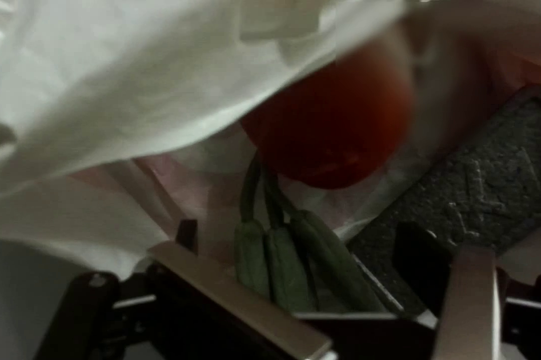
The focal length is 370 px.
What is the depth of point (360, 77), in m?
0.135
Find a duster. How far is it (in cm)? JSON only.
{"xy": [482, 185], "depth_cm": 17.9}
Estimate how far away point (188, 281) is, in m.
0.103
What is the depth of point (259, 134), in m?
0.160
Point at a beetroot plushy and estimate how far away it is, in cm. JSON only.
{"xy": [342, 125], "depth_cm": 14.1}
